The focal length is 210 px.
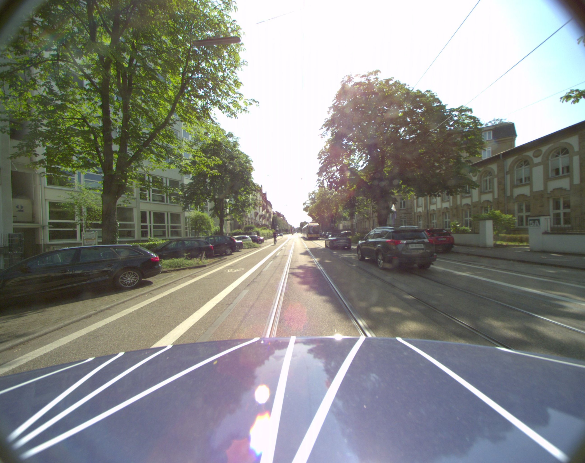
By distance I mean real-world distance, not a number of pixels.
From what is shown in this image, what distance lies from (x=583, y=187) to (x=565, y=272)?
1184cm

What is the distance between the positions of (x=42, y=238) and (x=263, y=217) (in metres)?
67.0

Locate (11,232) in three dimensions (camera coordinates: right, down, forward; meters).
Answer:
(-13.63, -0.08, 9.93)

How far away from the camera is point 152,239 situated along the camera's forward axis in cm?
1884

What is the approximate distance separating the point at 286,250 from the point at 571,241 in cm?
1685

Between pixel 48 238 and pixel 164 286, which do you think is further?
pixel 48 238

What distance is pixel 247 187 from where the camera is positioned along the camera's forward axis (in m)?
20.9

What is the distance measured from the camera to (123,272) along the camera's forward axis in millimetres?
6222

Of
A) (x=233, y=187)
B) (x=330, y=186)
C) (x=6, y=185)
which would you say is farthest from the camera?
(x=330, y=186)

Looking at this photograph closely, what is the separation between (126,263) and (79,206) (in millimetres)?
10804

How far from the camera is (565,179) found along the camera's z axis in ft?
47.4

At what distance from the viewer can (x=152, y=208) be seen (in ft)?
68.3

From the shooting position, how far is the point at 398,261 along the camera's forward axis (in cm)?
685

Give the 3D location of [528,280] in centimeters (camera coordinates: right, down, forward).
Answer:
(748, 149, 654)

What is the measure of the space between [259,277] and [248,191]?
47.4 ft

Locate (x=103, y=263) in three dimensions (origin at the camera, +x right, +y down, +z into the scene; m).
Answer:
(-6.50, 1.03, 7.02)

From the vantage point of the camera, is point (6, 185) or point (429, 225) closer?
point (6, 185)

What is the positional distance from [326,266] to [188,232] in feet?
81.8

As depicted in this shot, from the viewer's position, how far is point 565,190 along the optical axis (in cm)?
1444

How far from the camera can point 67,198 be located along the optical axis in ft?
47.1

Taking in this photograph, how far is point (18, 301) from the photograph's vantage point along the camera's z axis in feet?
15.7

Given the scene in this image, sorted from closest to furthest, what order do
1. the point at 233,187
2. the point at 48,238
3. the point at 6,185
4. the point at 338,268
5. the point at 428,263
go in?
the point at 428,263 < the point at 338,268 < the point at 6,185 < the point at 48,238 < the point at 233,187

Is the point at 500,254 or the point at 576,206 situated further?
the point at 576,206
